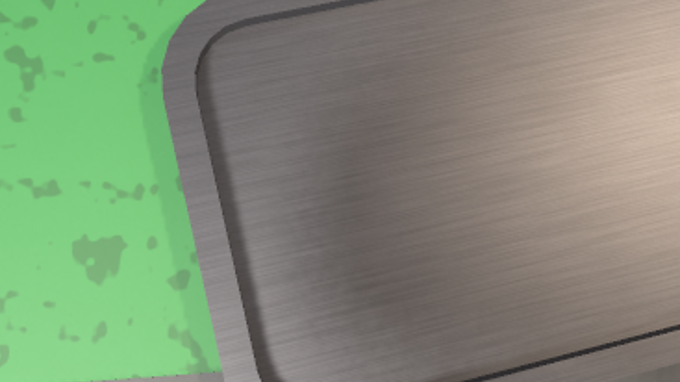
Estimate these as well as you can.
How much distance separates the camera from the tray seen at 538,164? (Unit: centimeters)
24
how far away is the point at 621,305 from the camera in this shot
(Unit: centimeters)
24
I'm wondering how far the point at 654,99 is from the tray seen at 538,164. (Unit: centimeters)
4
